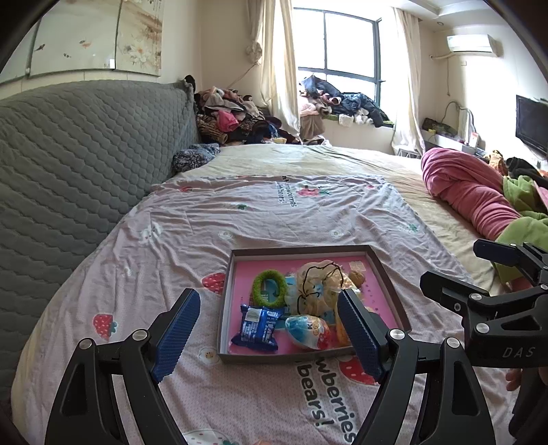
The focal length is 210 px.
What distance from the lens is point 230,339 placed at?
29.6 centimetres

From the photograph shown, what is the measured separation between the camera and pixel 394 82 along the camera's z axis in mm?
2041

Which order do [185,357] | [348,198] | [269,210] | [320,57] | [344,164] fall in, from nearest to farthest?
1. [185,357]
2. [269,210]
3. [348,198]
4. [344,164]
5. [320,57]

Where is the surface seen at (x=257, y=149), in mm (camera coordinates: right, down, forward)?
(-93, -581, 1362)

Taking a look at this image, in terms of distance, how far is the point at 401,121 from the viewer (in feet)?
7.039

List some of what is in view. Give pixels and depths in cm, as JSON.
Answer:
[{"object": "bedspread", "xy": [192, 240], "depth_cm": 50.3}, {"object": "crinkly packet", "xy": [259, 327], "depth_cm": 29.4}]

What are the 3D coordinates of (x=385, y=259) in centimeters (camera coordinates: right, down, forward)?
(26.5, 5.6, 43.5)

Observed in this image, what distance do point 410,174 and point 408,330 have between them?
1.066 metres

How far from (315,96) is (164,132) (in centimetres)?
212.5

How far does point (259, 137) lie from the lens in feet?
5.498

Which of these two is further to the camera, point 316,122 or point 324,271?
point 316,122

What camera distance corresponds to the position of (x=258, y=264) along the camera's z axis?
1.431ft

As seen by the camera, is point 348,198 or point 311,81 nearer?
point 348,198

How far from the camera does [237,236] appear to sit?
0.506 m

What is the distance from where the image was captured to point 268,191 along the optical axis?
0.718 m

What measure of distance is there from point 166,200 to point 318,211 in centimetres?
51.3

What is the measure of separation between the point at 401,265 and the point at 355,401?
32.2 centimetres

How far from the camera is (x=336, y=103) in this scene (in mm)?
2284
